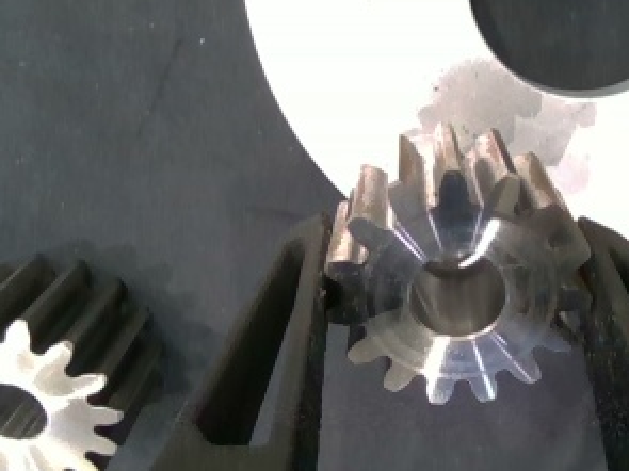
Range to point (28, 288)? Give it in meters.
Close to 0.172 m.
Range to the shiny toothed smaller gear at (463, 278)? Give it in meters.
Close to 0.108 m.
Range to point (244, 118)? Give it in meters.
Close to 0.158 m.
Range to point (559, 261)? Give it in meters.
Close to 0.103 m.
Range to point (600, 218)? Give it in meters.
Close to 0.150 m.
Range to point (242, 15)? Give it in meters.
Close to 0.148 m.
